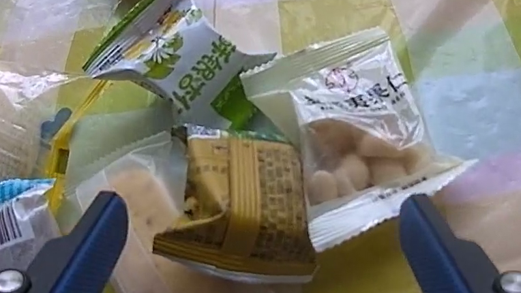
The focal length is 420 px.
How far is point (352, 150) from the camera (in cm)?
13.7
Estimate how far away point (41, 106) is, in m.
0.153
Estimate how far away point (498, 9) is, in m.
0.186
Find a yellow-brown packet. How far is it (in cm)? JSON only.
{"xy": [241, 227], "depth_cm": 11.3}
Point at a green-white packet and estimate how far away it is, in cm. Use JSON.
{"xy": [164, 45], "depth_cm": 15.6}
